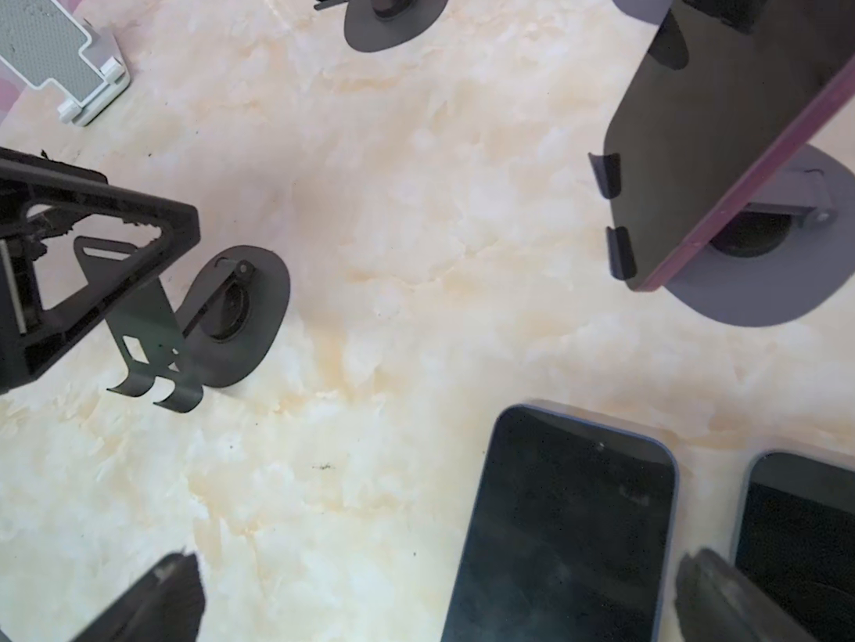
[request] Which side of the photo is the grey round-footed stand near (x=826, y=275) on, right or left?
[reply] Right.
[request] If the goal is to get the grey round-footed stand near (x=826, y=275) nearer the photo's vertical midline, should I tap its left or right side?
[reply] Right.
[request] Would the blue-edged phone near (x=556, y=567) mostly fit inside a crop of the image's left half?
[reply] No.
